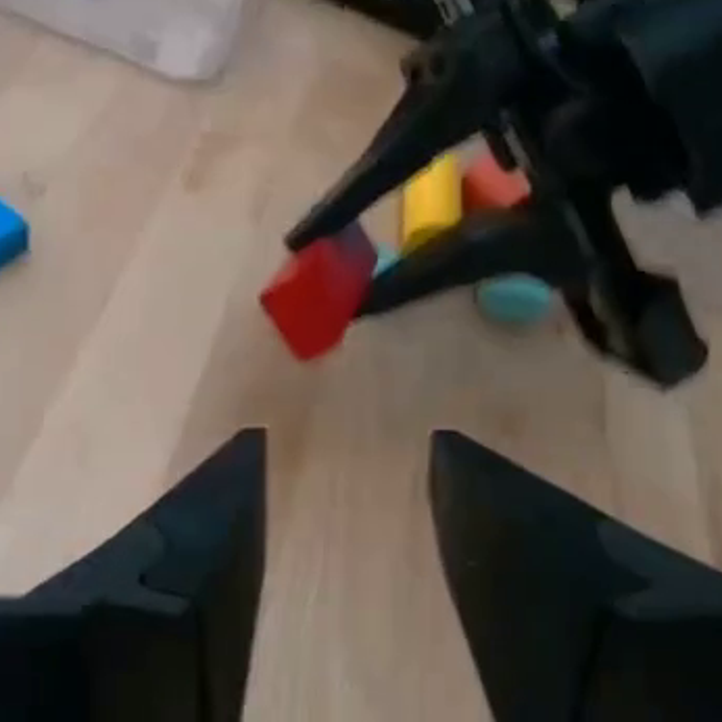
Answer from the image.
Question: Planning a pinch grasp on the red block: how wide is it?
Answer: About 1.1 inches.

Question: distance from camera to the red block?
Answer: About 8.1 inches.

